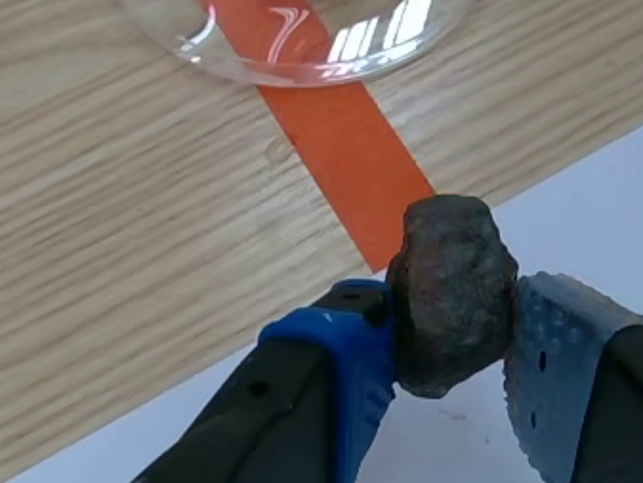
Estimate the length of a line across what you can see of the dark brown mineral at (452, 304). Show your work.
Real size ≈ 3.5 cm
Endpoints: (452, 195), (452, 388)
Apparent size = 388 - 195 = 193 px
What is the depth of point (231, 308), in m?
0.14
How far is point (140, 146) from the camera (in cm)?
15.2
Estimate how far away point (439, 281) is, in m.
0.12
